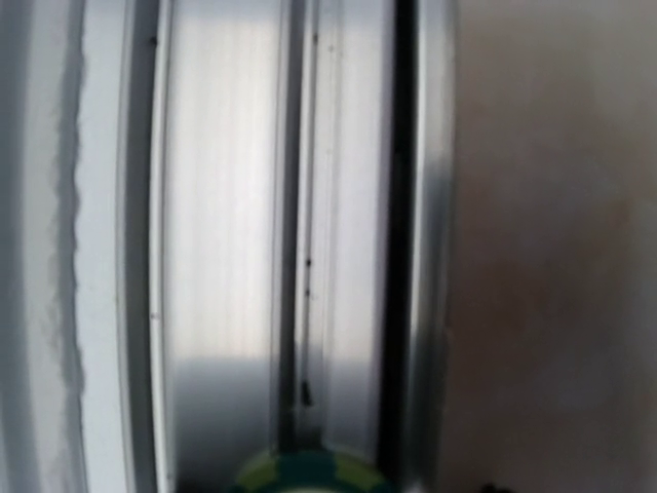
Q1. Estimate the real-world distance between the stray green chip at pixel 309,473 and the spot at pixel 553,318. (Unit: inches) Just the number.
A1. 2.0

Q2. What depth would a depth sensor at the camera report for the spot at pixel 286,352 (inches)? Just the number.
A2. 3.5

Q3. is the stray green chip at pixel 309,473 further away than 6 in from cam
Yes or no?
A3. no

Q4. camera to the spot at pixel 421,159 distance pls
(Unit: inches) Just the number.
A4. 3.4

Q5. Estimate the camera's range to the spot at pixel 301,263. (Unit: inches) Just the number.
A5. 3.5

Q6. Let me know the depth of the spot at pixel 51,185. (Unit: inches) Just the number.
A6. 3.6

Q7. distance from camera to the spot at pixel 203,275 (inches)? Just the number.
A7. 3.6

